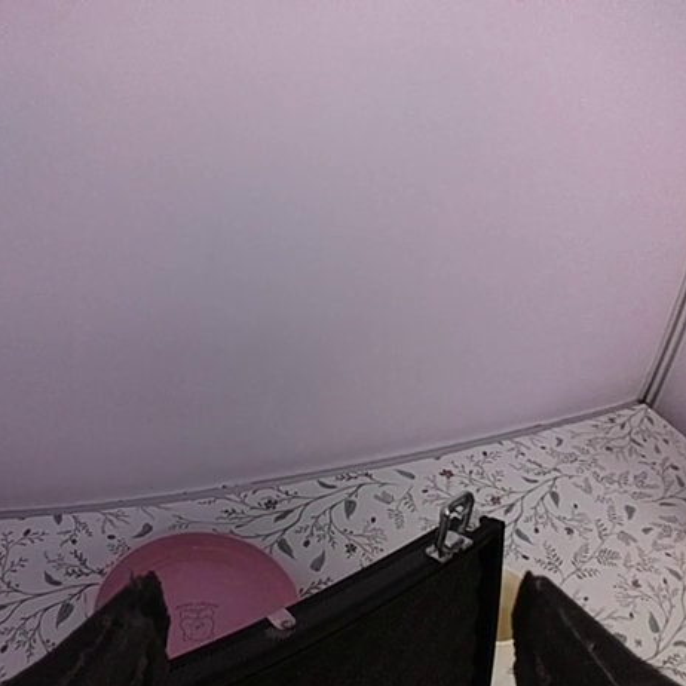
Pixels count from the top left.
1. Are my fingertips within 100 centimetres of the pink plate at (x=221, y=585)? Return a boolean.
true
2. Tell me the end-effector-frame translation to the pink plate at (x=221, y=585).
11.8 centimetres left, 32.6 centimetres down, 25.3 centimetres forward
